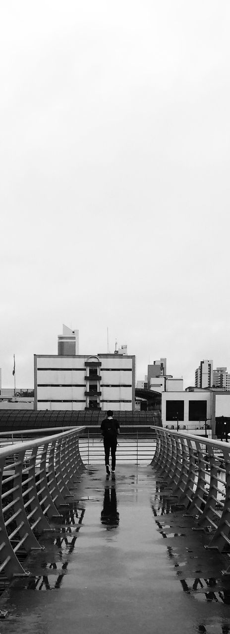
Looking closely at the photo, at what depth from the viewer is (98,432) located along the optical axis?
233 feet

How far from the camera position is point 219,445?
6.96 meters

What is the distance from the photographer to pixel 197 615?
4.78 meters

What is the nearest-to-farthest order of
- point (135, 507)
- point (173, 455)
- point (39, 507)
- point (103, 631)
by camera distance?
point (103, 631)
point (39, 507)
point (135, 507)
point (173, 455)

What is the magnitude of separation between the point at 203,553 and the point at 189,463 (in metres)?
3.72

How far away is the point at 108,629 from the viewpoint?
176 inches

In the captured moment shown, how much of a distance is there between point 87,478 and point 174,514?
530 centimetres

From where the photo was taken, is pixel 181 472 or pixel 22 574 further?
pixel 181 472

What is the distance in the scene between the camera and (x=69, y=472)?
44.4 feet

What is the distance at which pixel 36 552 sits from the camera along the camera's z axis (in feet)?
22.4

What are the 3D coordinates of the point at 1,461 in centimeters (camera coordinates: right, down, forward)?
(-97, 123, 524)

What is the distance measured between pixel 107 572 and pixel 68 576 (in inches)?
16.6

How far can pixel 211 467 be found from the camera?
25.4 feet

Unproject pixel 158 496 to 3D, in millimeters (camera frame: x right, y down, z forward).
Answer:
(832, 3446, 11820)

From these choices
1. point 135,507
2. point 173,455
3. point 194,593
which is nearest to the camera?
point 194,593

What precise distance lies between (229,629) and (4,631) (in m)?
1.63

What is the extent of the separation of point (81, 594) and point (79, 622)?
0.68m

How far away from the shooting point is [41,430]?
12539 millimetres

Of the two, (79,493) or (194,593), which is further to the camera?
(79,493)

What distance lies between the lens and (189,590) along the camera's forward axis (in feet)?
17.9

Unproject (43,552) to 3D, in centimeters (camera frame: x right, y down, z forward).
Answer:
(-79, 263, 688)

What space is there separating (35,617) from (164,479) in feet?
33.2

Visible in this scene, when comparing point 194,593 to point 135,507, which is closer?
point 194,593
